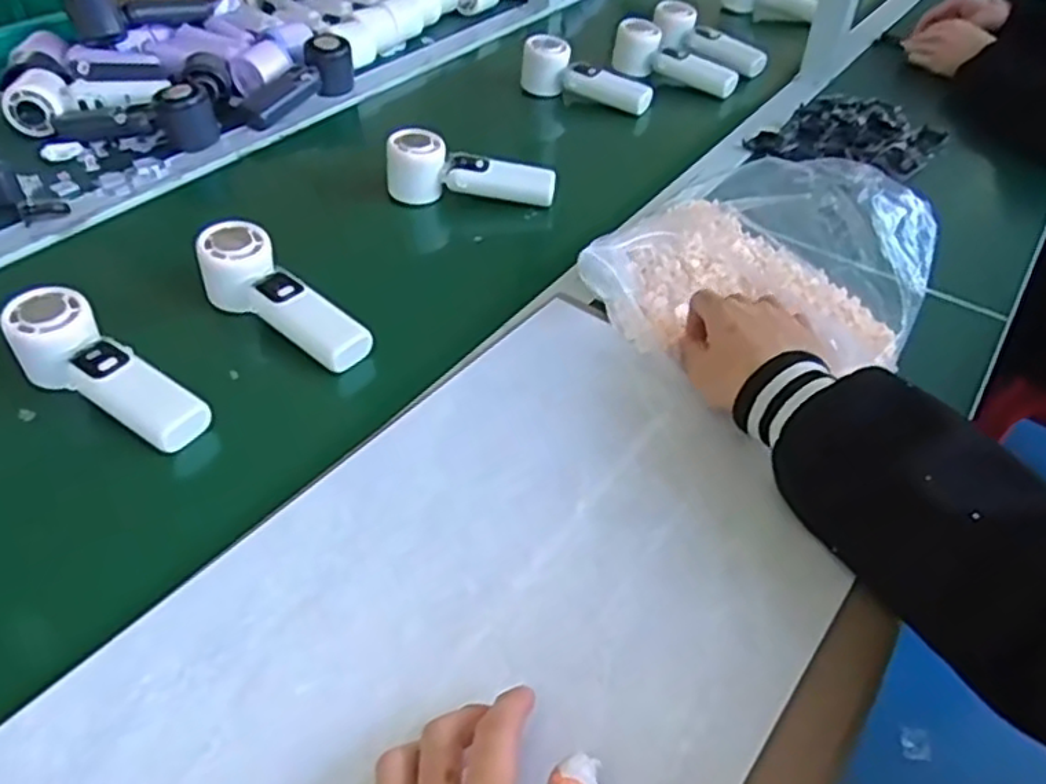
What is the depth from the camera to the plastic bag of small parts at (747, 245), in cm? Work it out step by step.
Edge pixels: (581, 251), (925, 293)
True size parallel to the image plane ≈ 28.4 cm
Apparent size = √((925 - 581)² + (293 - 251)²) = 347 px
Focal length ≈ 780 px
Depth = focal length · true size / apparent size = 780 · 28.4 / 347 = 63.8 cm
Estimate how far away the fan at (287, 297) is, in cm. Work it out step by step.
Edge pixels: (201, 231), (345, 371)
True size parallel to the image plane ≈ 15.9 cm
Apparent size = √((345 - 201)² + (371 - 231)²) = 201 px
Depth = focal length · true size / apparent size = 780 · 15.9 / 201 = 61.7 cm
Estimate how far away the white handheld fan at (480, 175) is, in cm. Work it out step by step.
Edge pixels: (386, 170), (554, 171)
True size parallel to the image plane ≈ 16.9 cm
Apparent size = √((554 - 386)² + (171 - 170)²) = 168 px
Depth = focal length · true size / apparent size = 780 · 16.9 / 168 = 78.5 cm
